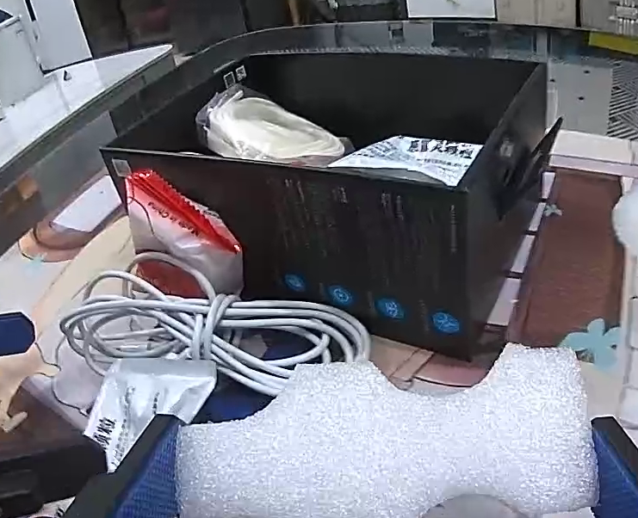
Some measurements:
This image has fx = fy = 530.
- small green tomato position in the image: Not in frame
- farther item, the point at (225, 10) vs the point at (290, 366): The point at (225, 10)
- the point at (524, 125) ↔ the point at (359, 243) distance: 8.1 cm
- cream pouch pixel: (265, 132)
